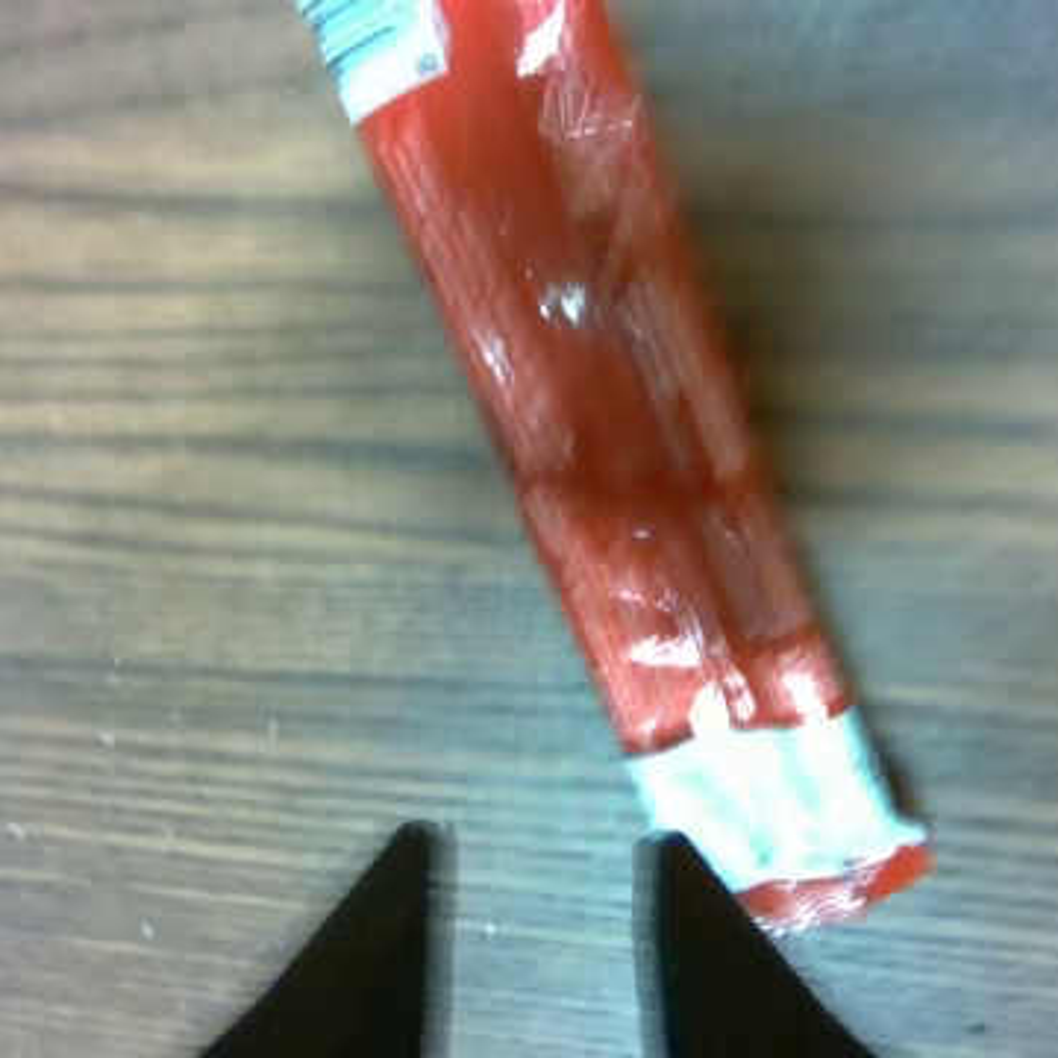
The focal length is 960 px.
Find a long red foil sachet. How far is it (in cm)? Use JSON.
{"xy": [486, 83], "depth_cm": 10.1}
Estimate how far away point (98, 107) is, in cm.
11.4
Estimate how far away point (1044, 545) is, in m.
0.113
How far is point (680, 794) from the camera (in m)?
0.127
